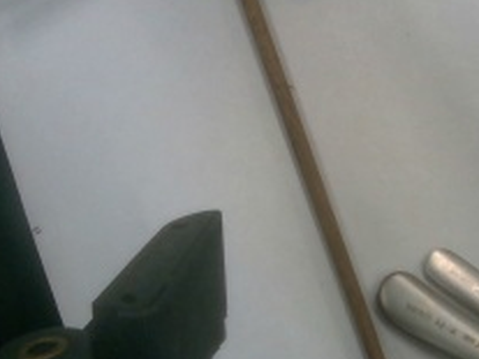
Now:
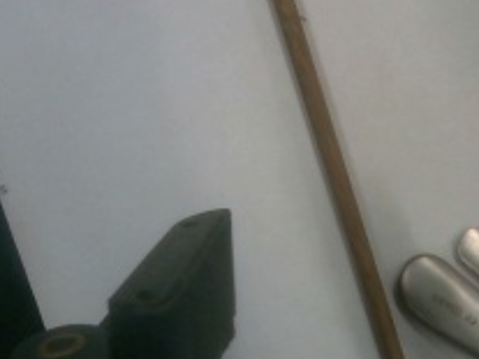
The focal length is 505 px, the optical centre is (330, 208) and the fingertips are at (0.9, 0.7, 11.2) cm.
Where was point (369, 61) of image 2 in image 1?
[346, 118]
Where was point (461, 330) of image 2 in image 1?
[432, 332]
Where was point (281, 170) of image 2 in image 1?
[274, 206]
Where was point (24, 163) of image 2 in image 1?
[55, 207]
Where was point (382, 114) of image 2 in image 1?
[359, 160]
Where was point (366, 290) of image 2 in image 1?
[350, 303]
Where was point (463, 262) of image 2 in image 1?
[431, 278]
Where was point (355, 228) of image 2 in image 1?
[340, 252]
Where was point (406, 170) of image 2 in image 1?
[379, 203]
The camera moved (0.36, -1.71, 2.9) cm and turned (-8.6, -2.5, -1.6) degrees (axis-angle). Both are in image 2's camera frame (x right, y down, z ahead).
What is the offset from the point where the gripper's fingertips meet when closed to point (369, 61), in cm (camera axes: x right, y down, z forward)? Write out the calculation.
In image 1: (346, 118)
Lens distortion: small
Corrected for the turn = (346, 118) rotated by (8.6, 2.5, 1.6) degrees = (373, 38)
Shift in y = 38 - 61 = -23 px
Pixels from centre = 38 - 208 = -170 px
Depth = (focal length * move down - pixels from centre * move ahead) / shift = (505 * (-1.71) - (-170) * 2.9) / (-23) = (-863.55 - (-493)) / (-23) = -370.55 / (-23) = 16.1 cm
Right of the camera = (x - centre x) * depth / focal length = (369 - 330) * 16.1 / 505 = 1.2 cm
Down from the camera = (y - centre y) * depth / focal length = (61 - 208) * 16.1 / 505 = -4.7 cm
From the fingertips = (right, down, depth) - fingertips = (1.2, -4.7, 16.1) - (0.9, 0.7, 11.2) = (0.3, -5.4, 4.9) cm
Would closing now pinch that exact spot? no
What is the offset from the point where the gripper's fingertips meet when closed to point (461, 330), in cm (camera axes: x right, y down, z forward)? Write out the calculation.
In image 1: (432, 332)
Lens distortion: small
Corrected for the turn = (432, 332) rotated by (8.6, 2.5, 1.6) degrees = (450, 258)
Shift in y = 258 - 330 = -72 px
Pixels from centre = 258 - 208 = 50 px
Depth = (focal length * move down - pixels from centre * move ahead) / shift = (505 * (-1.71) - 50 * 2.9) / (-72) = (-863.55 - 145) / (-72) = -1008.55 / (-72) = 14.0 cm
Right of the camera = (x - centre x) * depth / focal length = (461 - 330) * 14.0 / 505 = 3.6 cm
Down from the camera = (y - centre y) * depth / focal length = (330 - 208) * 14.0 / 505 = 3.4 cm
From the fingertips = (right, down, depth) - fingertips = (3.6, 3.4, 14.0) - (0.9, 0.7, 11.2) = (2.7, 2.7, 2.8) cm
Would closing now pinch that exact spot? no
